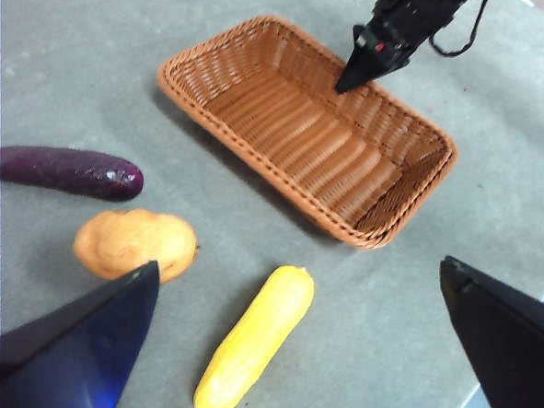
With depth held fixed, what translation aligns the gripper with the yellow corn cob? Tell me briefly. Shift 4.4 cm to the left and 15.5 cm down.
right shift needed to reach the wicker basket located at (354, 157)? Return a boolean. True
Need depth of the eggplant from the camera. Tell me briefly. Roughly 38.0 cm.
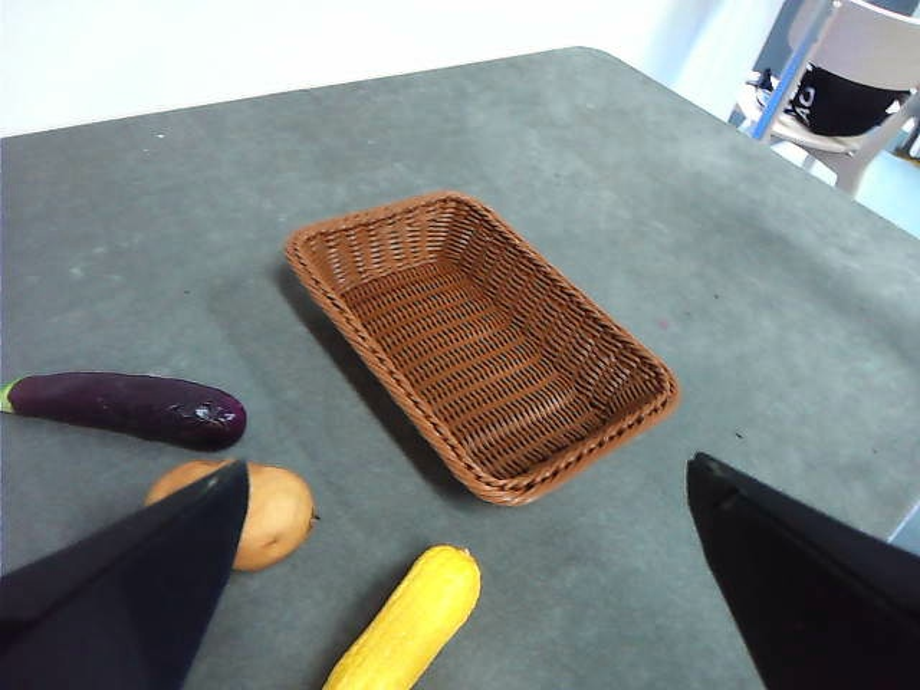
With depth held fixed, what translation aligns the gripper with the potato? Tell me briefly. Shift 10.9 cm to the left and 14.9 cm down.
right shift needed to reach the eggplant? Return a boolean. False
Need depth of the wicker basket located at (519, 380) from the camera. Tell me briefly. Roughly 54.5 cm.
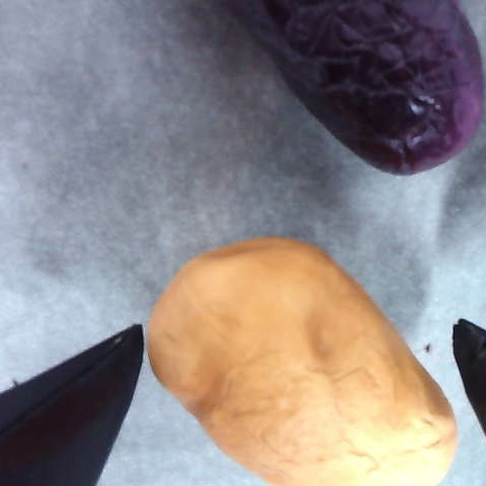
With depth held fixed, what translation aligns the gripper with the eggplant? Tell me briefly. Shift 1.9 cm to the right and 7.2 cm up.
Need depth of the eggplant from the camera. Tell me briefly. Roughly 10.2 cm.
